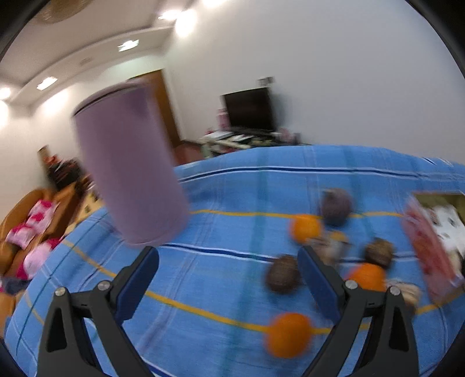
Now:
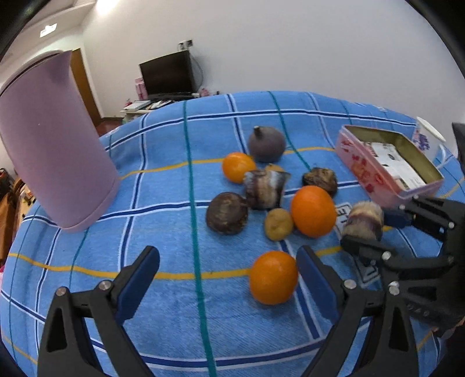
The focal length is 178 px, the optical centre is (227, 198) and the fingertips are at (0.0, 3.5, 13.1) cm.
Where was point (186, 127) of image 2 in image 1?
[262, 177]
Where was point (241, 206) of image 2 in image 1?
[296, 271]
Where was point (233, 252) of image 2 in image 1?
[278, 311]
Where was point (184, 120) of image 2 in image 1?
[261, 169]
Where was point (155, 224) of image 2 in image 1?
[214, 267]
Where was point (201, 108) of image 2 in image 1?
[278, 158]
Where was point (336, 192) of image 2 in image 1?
[389, 265]
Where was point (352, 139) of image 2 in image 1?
[417, 210]
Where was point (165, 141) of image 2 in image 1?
[240, 187]
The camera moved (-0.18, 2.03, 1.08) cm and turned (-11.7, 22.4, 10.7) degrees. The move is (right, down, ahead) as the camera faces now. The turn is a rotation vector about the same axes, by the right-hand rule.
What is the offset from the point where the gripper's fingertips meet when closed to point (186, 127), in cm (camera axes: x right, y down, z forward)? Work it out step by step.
Match in image 1: (262, 177)
Lens distortion: too large to triangulate
Depth: about 25.6 cm
Right of the camera: about -6.3 cm
Down from the camera: about -11.0 cm
From the fingertips = (right, down, depth) - fingertips = (-6.3, -11.0, 25.6) - (0.0, 3.5, 13.1) = (-6.3, -14.5, 12.5) cm
Would the fingertips close on that exact spot? no
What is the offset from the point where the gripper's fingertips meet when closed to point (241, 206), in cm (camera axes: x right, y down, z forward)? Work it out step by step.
Match in image 1: (296, 271)
Lens distortion: too large to triangulate
Depth: about 15.9 cm
Right of the camera = (x - centre x) * depth / focal length = (241 - 227) * 15.9 / 178 = 1.3 cm
Down from the camera = (y - centre y) * depth / focal length = (206 - 198) * 15.9 / 178 = 0.7 cm
From the fingertips = (right, down, depth) - fingertips = (1.3, 0.7, 15.9) - (0.0, 3.5, 13.1) = (1.3, -2.8, 2.8) cm
Would the fingertips close on that exact spot? no
